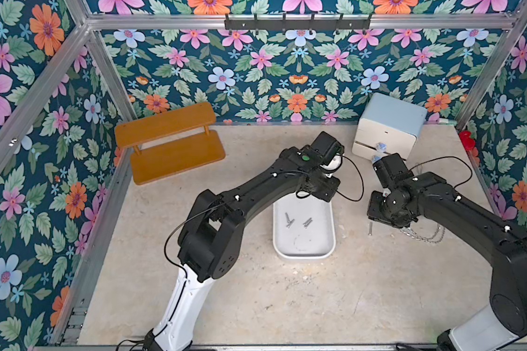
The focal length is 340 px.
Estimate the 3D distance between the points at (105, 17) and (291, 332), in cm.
96.1
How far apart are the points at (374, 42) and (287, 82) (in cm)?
29.6
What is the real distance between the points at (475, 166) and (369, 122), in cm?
44.3
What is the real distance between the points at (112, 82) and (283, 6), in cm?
58.7
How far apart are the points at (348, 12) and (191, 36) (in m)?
0.46
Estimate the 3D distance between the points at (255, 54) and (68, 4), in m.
0.51
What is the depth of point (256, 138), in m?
1.19
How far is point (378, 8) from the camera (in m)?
0.94
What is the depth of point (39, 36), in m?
0.81
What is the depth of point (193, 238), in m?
0.57
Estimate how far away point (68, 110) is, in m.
0.92
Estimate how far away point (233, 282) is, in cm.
87.4
